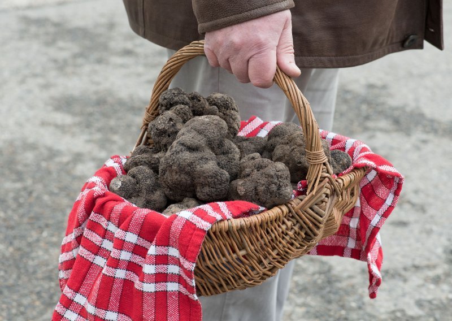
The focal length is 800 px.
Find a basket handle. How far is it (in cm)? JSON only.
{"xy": [281, 81], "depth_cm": 101.5}
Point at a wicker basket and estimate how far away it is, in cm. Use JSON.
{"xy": [276, 224], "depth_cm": 97.6}
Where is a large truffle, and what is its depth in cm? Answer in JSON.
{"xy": [200, 161], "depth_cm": 102.9}
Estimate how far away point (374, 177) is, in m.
1.13
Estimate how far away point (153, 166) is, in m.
1.09
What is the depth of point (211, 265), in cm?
96.0
